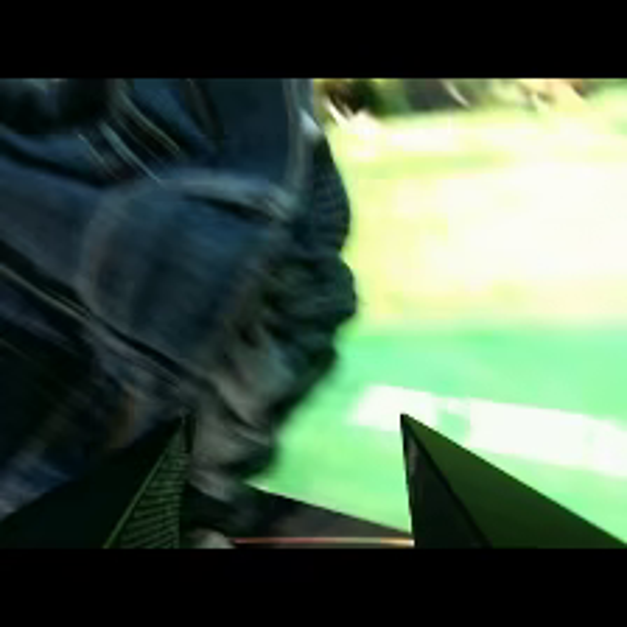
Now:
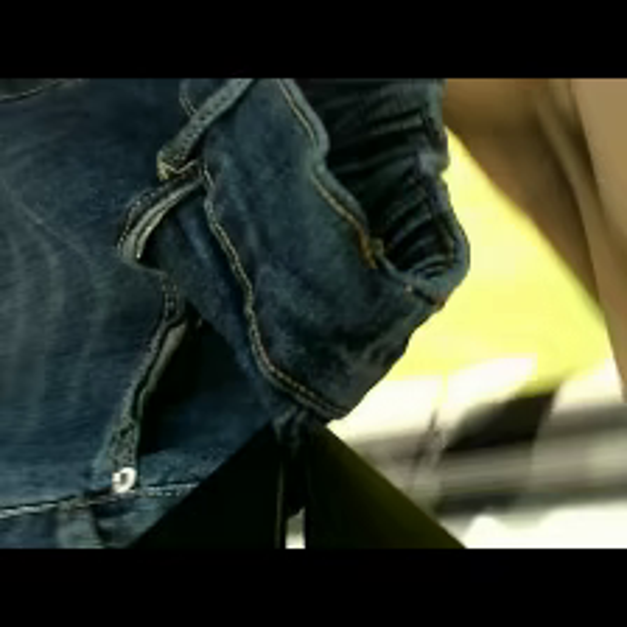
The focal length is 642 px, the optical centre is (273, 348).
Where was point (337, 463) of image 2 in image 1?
on the gripper
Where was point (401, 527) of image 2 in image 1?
on the gripper
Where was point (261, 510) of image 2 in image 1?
on the gripper
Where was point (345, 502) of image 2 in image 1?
on the gripper
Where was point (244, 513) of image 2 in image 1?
on the gripper
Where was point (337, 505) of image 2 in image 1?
on the gripper
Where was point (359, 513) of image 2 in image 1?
on the gripper
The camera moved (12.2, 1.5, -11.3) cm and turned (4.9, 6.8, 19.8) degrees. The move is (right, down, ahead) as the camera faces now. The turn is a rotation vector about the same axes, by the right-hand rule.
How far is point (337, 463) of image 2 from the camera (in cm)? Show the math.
Match in image 1: it moves with the camera, so can't triangulate
Depth by eye ≈ 13.2 cm
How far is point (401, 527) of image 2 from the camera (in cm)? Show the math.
Match in image 1: it moves with the camera, so can't triangulate
Depth by eye ≈ 10.6 cm
